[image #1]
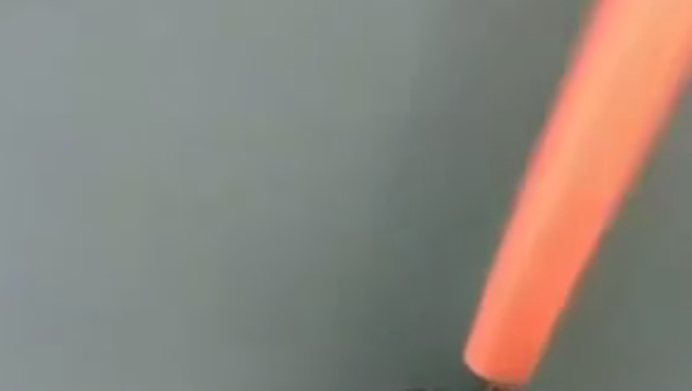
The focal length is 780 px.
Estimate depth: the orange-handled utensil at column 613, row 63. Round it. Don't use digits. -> Nine centimetres
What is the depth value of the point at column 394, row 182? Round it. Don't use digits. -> Ten centimetres
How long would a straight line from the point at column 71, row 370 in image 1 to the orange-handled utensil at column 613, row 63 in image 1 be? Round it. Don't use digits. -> Eight centimetres
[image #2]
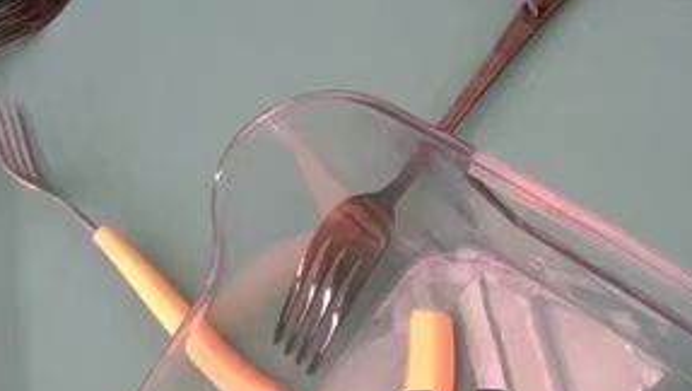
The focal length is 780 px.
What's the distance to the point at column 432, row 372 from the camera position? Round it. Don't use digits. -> Twenty-four centimetres
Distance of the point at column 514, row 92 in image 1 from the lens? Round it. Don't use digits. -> Ten centimetres
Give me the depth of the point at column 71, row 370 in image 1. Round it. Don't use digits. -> Eleven centimetres
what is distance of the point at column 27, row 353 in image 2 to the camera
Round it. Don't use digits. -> Thirty-three centimetres
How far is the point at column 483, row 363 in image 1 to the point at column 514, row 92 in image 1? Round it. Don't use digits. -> Three centimetres
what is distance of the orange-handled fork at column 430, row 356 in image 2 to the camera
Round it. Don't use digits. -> Twenty-four centimetres
